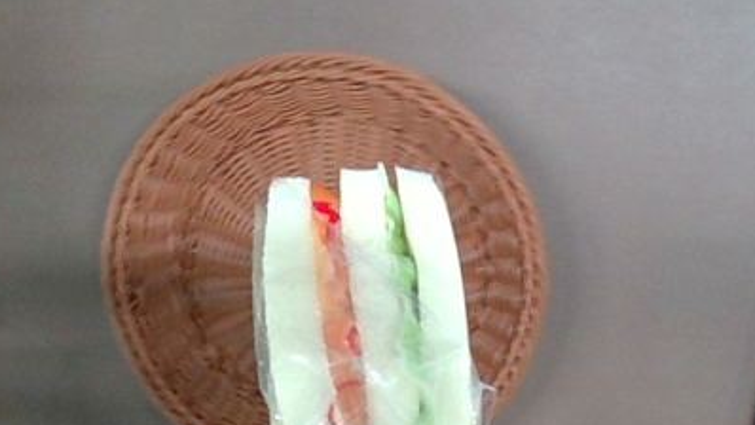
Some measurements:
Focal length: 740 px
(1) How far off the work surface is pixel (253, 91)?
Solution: 45 mm.
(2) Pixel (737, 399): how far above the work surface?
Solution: 0 mm.
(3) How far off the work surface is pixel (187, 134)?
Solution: 45 mm.
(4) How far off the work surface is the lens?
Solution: 533 mm.
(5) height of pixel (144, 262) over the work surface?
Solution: 39 mm.
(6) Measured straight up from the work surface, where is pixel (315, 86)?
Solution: 40 mm.
